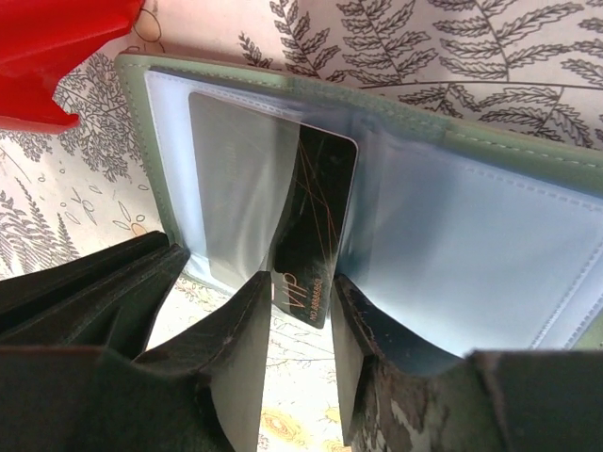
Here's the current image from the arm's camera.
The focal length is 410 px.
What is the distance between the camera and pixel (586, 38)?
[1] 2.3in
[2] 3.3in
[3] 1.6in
2
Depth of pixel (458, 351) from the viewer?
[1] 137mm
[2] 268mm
1
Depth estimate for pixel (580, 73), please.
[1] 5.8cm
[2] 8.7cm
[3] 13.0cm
2
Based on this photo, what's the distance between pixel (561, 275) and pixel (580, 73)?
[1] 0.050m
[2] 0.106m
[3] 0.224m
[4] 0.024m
1
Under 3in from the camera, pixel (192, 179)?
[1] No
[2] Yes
1
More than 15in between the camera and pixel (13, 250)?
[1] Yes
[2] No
2
